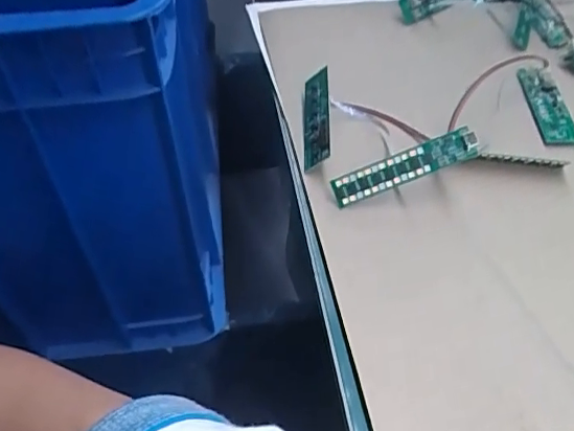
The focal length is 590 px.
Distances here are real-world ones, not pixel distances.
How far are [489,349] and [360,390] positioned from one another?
6.6 centimetres

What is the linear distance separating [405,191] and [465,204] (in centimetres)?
3.7

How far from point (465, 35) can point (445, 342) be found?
353 millimetres

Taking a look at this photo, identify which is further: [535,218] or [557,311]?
[535,218]

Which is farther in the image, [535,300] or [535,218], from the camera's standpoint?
[535,218]

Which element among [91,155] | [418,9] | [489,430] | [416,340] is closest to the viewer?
[489,430]

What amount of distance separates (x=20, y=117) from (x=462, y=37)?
39.7 cm

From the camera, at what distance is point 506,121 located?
40.1 centimetres

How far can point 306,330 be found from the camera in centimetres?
49.6

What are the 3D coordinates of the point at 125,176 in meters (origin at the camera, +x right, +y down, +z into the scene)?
(-0.092, -0.022, 0.339)

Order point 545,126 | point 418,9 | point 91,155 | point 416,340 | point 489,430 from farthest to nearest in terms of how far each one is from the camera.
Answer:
1. point 418,9
2. point 545,126
3. point 91,155
4. point 416,340
5. point 489,430

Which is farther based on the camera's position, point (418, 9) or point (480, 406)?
point (418, 9)

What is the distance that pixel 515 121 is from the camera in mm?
403

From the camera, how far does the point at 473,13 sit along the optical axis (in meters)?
0.514

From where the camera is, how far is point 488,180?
1.151 feet

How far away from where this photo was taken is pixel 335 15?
520 mm

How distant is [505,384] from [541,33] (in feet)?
1.073

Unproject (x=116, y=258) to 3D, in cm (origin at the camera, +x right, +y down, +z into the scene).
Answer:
(-11.3, 2.9, 39.2)

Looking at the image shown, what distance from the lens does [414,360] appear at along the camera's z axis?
270 mm

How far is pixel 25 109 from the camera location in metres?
0.298

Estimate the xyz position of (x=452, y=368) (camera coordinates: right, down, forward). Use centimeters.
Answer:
(7.6, 7.0, 26.5)

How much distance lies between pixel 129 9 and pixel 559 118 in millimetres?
280

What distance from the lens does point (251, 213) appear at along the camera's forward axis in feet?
2.739
